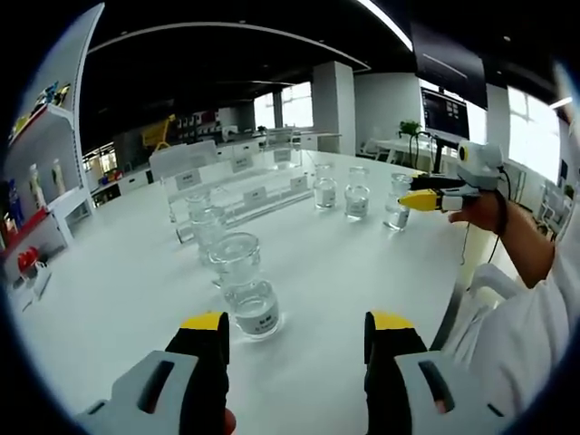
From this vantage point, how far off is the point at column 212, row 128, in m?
4.66 metres

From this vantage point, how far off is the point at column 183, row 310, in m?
0.17 metres

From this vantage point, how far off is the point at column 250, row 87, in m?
4.57 metres

